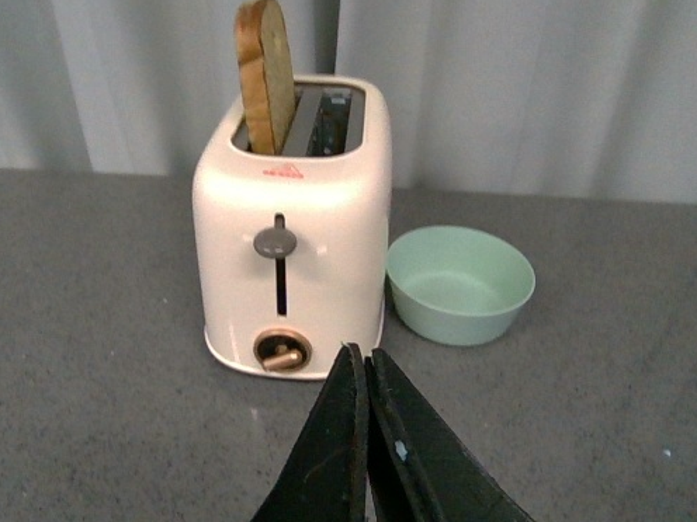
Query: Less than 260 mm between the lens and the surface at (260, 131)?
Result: No.
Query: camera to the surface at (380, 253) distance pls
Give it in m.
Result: 0.363
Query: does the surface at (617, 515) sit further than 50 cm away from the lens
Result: No.
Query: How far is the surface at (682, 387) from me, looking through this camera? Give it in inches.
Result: 16.9
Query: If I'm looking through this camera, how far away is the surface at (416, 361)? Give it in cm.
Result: 43.7
